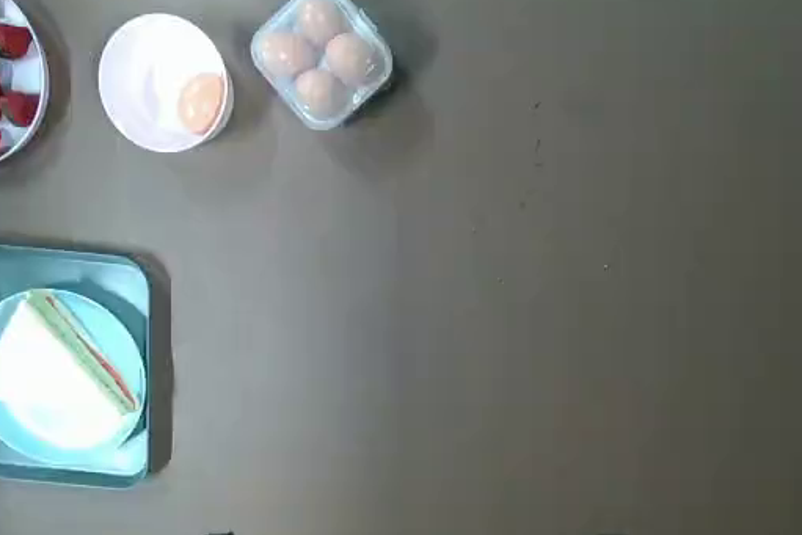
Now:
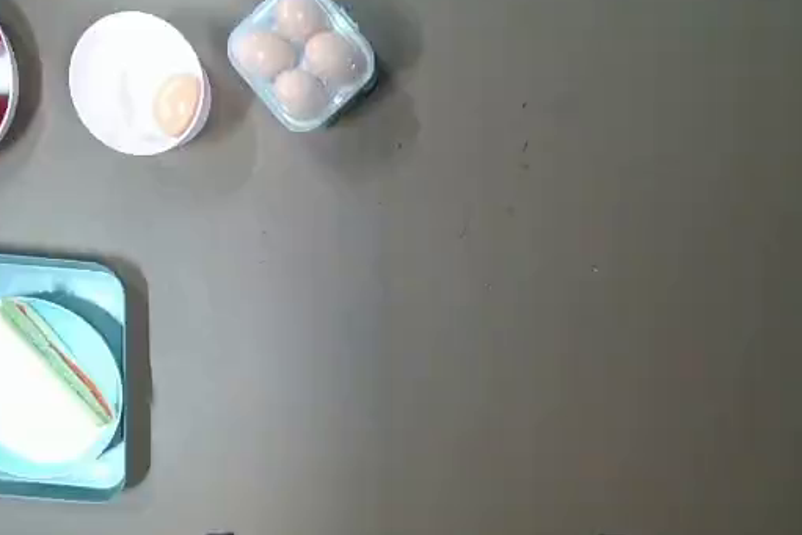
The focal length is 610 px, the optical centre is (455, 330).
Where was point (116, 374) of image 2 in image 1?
[140, 365]
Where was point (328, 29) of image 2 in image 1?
[348, 30]
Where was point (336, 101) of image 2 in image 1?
[355, 100]
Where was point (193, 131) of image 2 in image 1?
[217, 129]
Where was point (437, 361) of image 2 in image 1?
[450, 355]
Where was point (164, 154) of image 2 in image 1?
[188, 151]
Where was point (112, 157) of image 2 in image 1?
[137, 154]
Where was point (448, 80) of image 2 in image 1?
[463, 80]
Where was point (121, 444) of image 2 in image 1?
[144, 433]
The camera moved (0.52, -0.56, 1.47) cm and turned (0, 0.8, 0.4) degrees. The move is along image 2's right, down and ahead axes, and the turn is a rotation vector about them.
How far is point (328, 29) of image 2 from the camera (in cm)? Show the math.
Match in image 1: (348, 30)
Lens distortion: small
Corrected for the turn = (348, 30) rotated by (0, -0.8, -0.4) degrees = (337, 30)
Disparity in x = 337 − 328 = 9 px, too small to triangulate
Depth by eye ≈ 50.9 cm
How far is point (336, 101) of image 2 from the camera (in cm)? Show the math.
Match in image 1: (355, 100)
Lens distortion: small
Corrected for the turn = (355, 100) rotated by (0, -0.8, -0.4) degrees = (345, 100)
Disparity in x = 345 − 336 = 9 px, too small to triangulate
Depth by eye ≈ 52.9 cm
